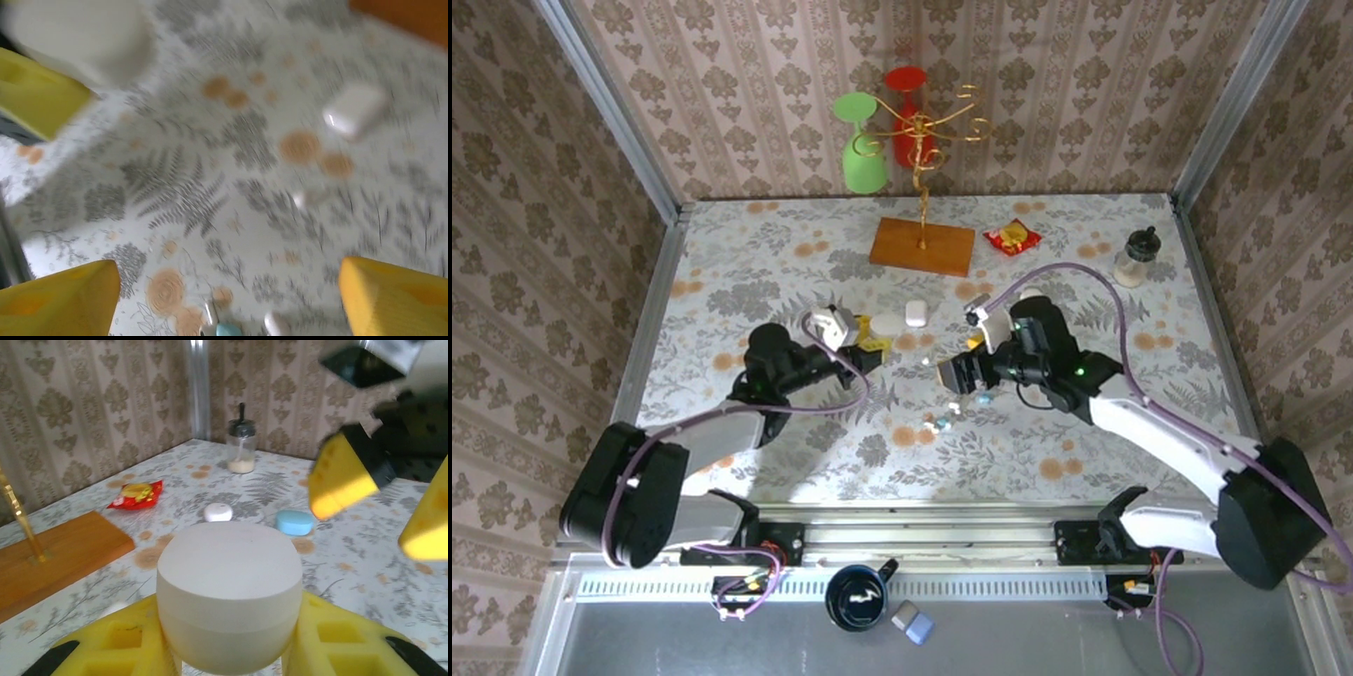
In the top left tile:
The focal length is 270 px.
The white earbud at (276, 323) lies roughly 150 millimetres from the fingertips.
